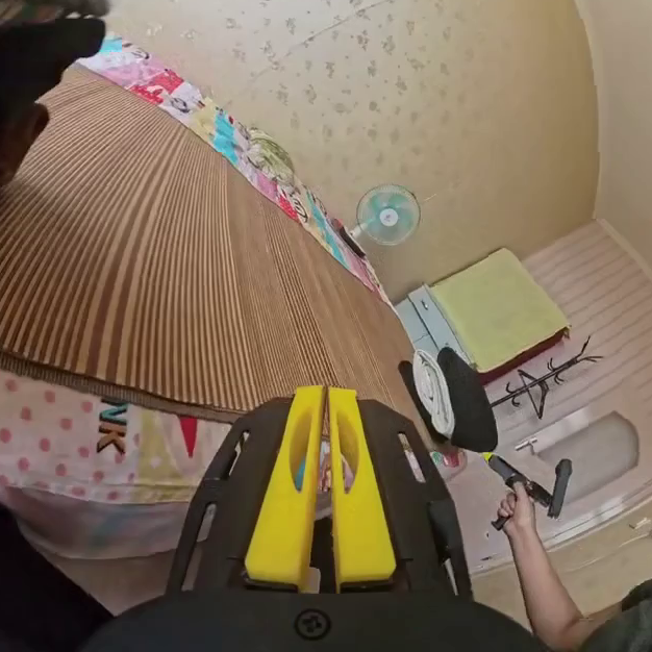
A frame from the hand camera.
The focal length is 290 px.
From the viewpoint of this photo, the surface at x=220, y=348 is 35.9 centimeters away.
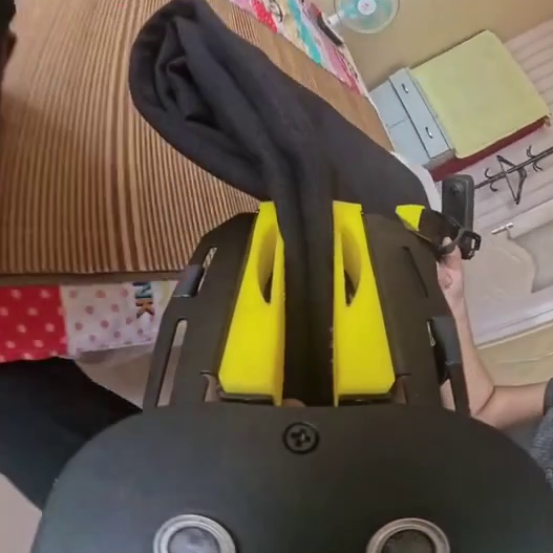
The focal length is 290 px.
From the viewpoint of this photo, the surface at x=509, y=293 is 224.6 centimeters away.
